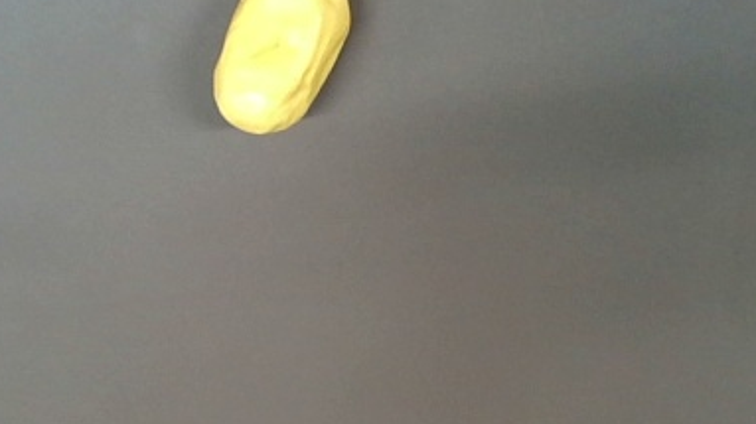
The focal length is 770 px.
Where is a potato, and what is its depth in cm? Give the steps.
Position in the image: (279, 36)
Opposite edges: (229, 22), (337, 60)
Size in the image = √((337 - 229)² + (60 - 22)²) = 114 px
True size ≈ 5.6 cm
Distance from the camera = focal length × true size / size in the image = 770 × 5.6 / 114 = 37.8 cm
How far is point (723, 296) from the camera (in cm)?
47.9
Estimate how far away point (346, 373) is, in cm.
51.4
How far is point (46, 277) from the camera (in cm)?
48.5
